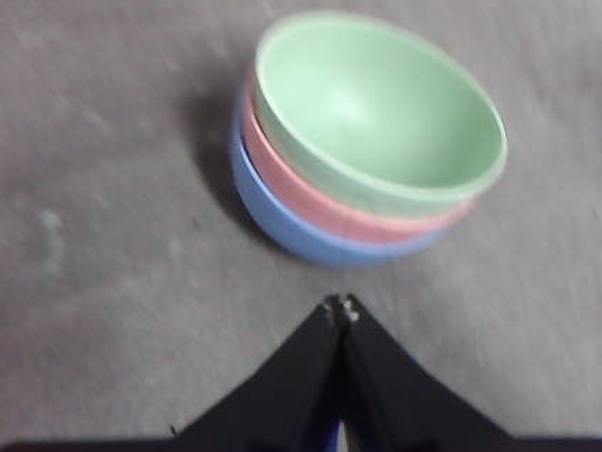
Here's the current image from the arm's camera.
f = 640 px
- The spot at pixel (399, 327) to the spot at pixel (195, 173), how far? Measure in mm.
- Roughly 169 mm.
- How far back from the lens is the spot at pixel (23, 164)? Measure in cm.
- Close to 38.9 cm.
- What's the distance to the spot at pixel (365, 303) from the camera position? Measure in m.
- Approximately 0.420 m.
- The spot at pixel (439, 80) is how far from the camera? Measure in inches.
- Around 16.3 in.
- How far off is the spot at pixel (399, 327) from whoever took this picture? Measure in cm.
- The depth is 42.1 cm.
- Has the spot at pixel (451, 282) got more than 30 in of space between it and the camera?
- No.
